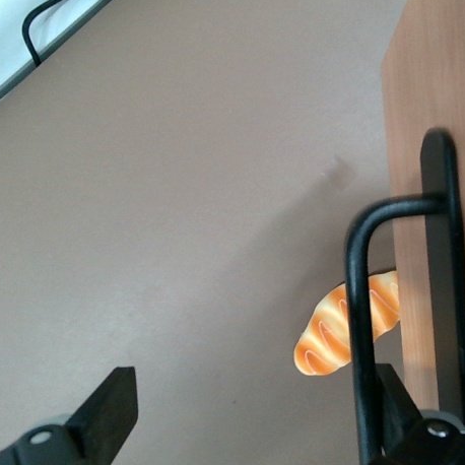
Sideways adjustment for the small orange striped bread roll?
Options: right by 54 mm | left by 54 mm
right by 54 mm
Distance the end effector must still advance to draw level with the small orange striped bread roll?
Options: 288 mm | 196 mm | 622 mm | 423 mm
196 mm
